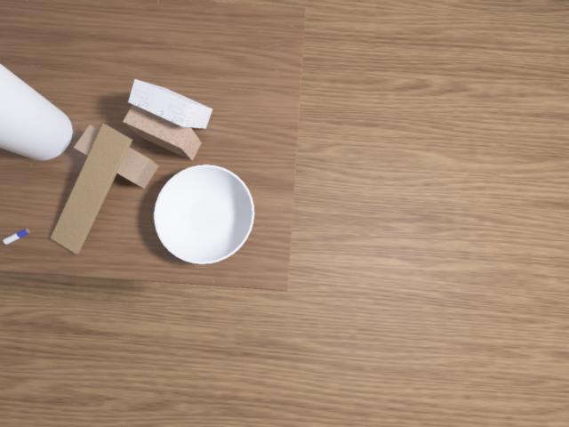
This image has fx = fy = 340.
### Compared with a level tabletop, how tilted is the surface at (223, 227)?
2 deg.

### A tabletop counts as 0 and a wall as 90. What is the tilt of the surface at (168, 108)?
23 deg.

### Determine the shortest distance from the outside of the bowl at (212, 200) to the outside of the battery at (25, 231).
251 mm.

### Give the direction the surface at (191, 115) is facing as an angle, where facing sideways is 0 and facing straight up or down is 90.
0 deg.

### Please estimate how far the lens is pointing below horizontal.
81 deg.

